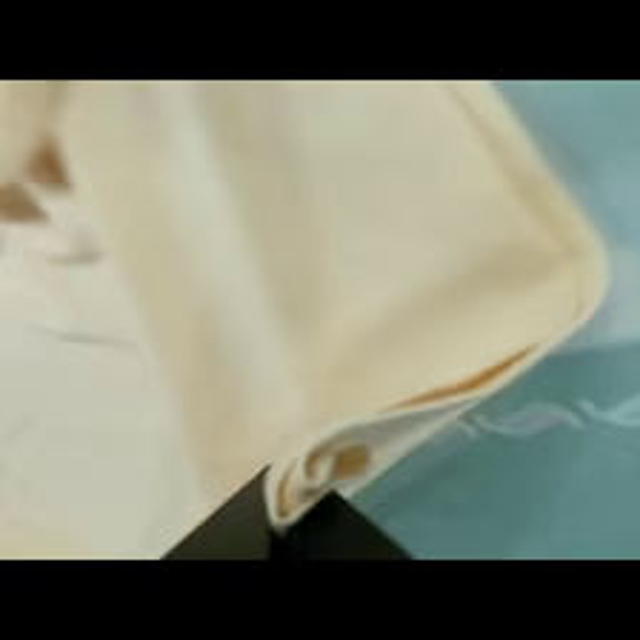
### Does pixel (615,332) or pixel (181,110) sit farther from the camera?
pixel (181,110)

### How far is it from pixel (181,110) over to pixel (632,272) (meters)? Round it.
0.15 meters

### What is the depth value of pixel (484,535) (meters)? Round it.
0.23 meters

### Depth reading at pixel (592,238) (meters)? Round it.
0.17 meters

### From this vantage point, how far off is pixel (632,272) (meters)? Round it.
0.17 meters

### Looking at this photo, what's the depth of pixel (604,352) (meters)? Round it.
0.18 meters

### depth from camera for pixel (555,524)
Measure in meters. Round it.
0.21 meters

